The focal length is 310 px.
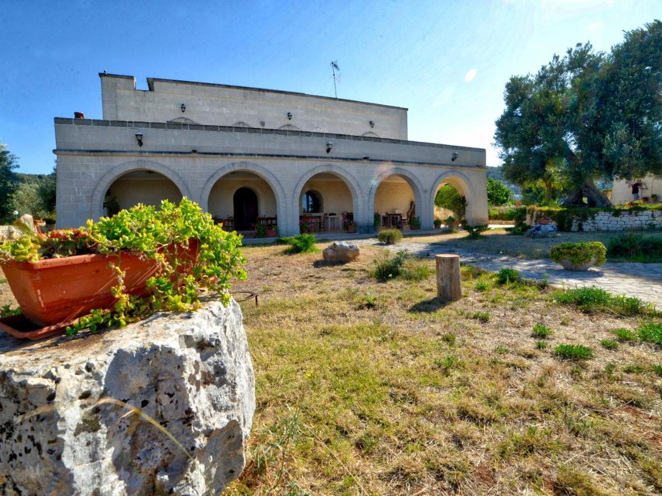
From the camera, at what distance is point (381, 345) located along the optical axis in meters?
3.41

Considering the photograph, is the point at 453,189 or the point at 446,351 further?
the point at 453,189

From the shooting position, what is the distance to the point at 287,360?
10.1 ft

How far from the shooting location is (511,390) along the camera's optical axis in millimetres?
2593

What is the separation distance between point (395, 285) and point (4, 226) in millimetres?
11727

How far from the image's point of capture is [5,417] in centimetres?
105

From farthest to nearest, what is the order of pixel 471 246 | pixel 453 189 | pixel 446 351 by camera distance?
pixel 453 189, pixel 471 246, pixel 446 351

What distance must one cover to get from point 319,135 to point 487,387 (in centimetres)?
1337

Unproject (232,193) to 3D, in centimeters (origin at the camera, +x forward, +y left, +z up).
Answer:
(1537, 494, 272)

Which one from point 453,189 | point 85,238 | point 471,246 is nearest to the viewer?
point 85,238

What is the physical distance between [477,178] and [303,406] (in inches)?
726

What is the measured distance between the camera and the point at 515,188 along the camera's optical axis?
8051cm

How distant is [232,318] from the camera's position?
1858mm

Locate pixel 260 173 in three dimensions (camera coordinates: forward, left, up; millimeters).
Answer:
(13037, 2978, 3129)

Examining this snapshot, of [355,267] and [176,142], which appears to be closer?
[355,267]

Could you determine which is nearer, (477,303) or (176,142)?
(477,303)

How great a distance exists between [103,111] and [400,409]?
60.0 ft

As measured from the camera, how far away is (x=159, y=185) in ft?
45.9

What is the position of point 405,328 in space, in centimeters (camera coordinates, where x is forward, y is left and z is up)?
(386, -90, -98)

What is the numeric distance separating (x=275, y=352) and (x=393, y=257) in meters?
4.41

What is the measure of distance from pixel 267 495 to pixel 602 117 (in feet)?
61.7

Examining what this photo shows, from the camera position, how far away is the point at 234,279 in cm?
693

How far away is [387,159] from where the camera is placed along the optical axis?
51.3 ft
